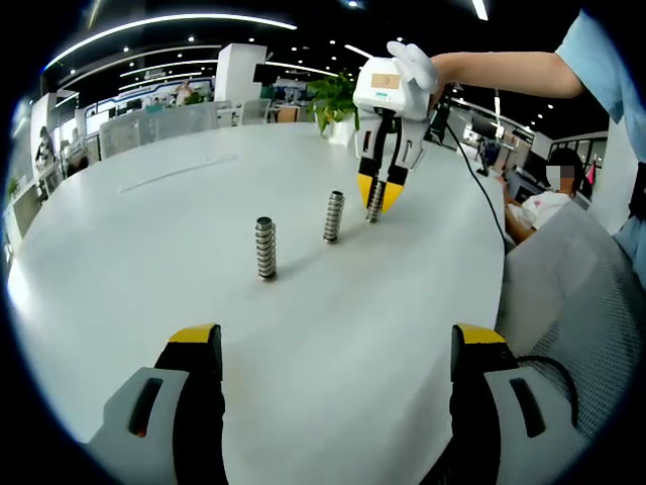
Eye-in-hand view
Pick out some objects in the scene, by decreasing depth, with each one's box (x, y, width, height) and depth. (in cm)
- black monitor: [471, 116, 26, 23]; 345.2 cm
- black monitor: [253, 65, 25, 21]; 282.6 cm
- gray mesh chair: [239, 99, 32, 26]; 256.4 cm
- green potted plant: [184, 92, 20, 13]; 207.5 cm
- gray mesh chair: [152, 103, 65, 38]; 73.2 cm
- green potted plant: [309, 72, 49, 75]; 60.3 cm

